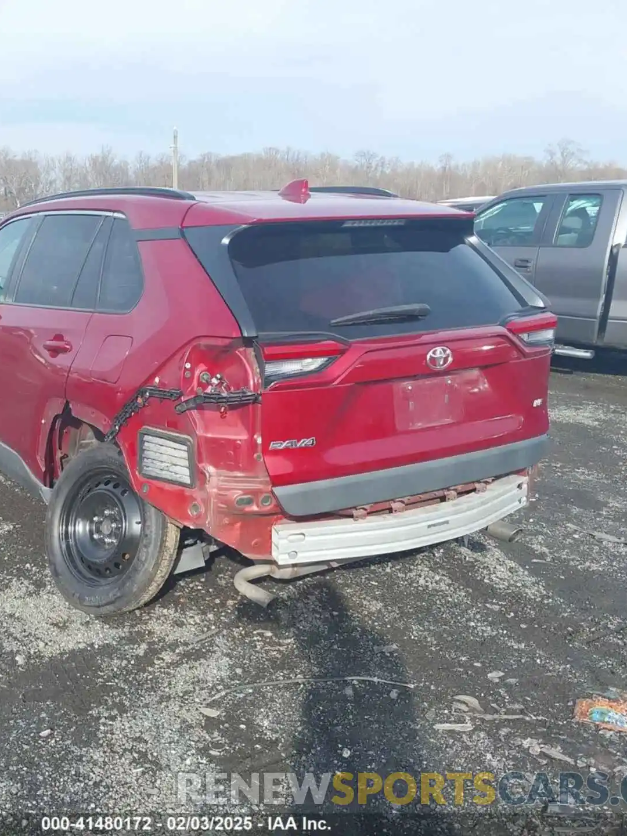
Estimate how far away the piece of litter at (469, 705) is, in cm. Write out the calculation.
Edges: (453, 699), (484, 709)
True span ≈ 12.4 cm
Span in the image = √((484 − 453)² + (709 − 699)²) = 33 px
Focal length ≈ 820 px
Depth = focal length × true span / span in the image = 820 × 12.4 / 33 = 308.1 cm
